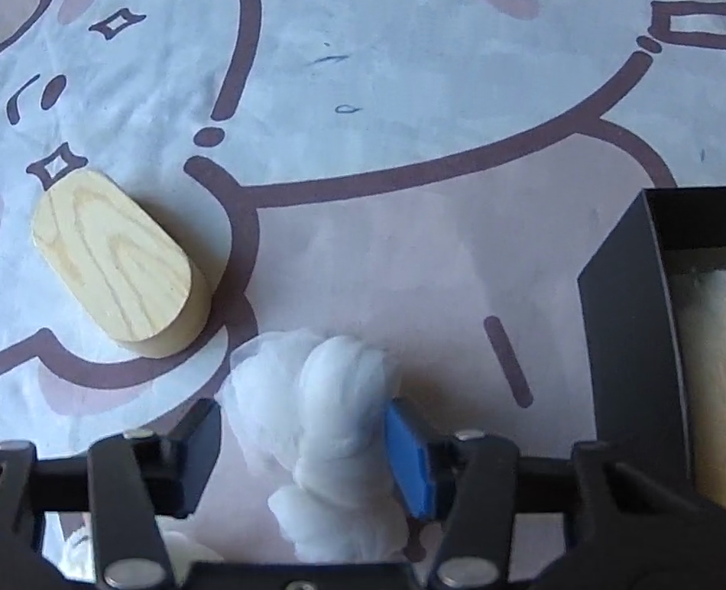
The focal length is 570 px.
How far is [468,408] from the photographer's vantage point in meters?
0.188

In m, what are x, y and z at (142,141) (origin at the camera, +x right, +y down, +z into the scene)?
(-0.093, -0.065, 0.224)

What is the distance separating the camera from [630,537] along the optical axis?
6.1cm

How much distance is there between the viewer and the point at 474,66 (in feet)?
0.728

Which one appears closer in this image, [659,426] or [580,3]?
[659,426]

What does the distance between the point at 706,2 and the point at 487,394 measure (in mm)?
233

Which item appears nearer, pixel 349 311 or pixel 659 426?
pixel 659 426

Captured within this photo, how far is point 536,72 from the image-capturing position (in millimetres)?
219

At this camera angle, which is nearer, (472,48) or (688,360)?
(688,360)

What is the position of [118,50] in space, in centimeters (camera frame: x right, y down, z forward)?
(-11.7, -11.9, 24.0)

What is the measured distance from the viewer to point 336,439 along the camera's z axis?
0.502ft

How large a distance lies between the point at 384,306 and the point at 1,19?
27.1cm

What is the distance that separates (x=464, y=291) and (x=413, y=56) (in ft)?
0.338

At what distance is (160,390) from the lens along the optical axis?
0.193 meters

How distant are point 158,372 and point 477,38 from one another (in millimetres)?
189

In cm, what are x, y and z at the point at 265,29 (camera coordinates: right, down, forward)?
(-4.3, -12.1, 23.6)

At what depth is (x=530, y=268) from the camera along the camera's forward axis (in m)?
0.201

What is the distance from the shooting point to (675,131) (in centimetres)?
21.1

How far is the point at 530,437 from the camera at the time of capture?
18.3 cm

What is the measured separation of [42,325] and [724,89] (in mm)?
314

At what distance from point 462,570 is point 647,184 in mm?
196
